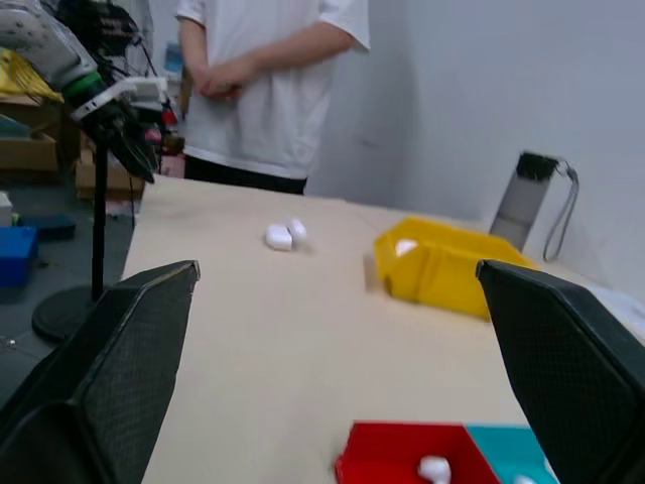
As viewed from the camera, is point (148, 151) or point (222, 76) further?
point (222, 76)

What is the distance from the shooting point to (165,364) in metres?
0.079

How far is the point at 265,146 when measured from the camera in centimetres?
96.3

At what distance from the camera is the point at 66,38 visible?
1.489ft

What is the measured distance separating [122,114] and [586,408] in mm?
559

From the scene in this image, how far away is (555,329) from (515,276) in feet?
0.057

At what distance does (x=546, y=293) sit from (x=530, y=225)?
33.24 inches

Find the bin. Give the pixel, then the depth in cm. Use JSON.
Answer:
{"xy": [444, 267], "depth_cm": 48.3}

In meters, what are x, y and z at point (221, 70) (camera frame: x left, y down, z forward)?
(0.216, -0.382, 0.885)

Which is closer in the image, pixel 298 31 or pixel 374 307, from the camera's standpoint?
pixel 374 307

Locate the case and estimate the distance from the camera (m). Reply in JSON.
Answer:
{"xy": [281, 234], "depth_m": 0.576}

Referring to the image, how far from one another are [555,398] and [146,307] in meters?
0.075

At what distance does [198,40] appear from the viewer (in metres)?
0.923

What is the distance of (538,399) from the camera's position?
0.076 metres

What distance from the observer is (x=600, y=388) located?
0.199 feet

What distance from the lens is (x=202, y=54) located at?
0.923 metres

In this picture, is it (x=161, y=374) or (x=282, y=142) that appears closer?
(x=161, y=374)

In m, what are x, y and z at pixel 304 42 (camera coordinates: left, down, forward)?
(0.029, -0.442, 0.883)

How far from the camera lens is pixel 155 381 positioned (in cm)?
7.4

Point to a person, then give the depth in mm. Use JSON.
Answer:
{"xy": [267, 80], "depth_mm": 917}
